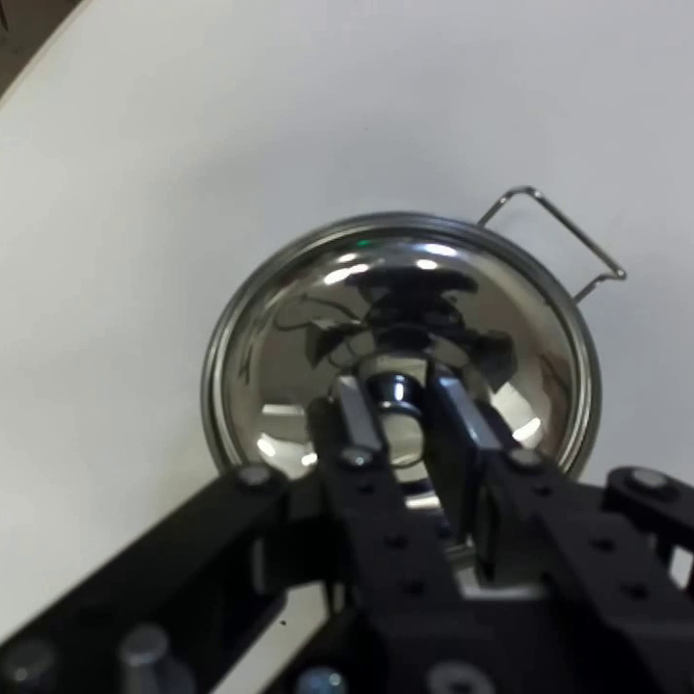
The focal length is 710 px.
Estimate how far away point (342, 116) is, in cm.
20.1
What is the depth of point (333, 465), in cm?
12.7
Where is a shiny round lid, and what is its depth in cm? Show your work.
Pixel: (400, 290)
Opposite edges: (216, 327), (598, 375)
Size in pixels = √((598 − 216)² + (375 − 327)²) = 385 px
Real size ≈ 9.7 cm
Depth = focal length × real size ÷ size in pixels = 710 × 9.7 ÷ 385 = 17.9 cm
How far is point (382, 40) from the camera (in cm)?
19.4
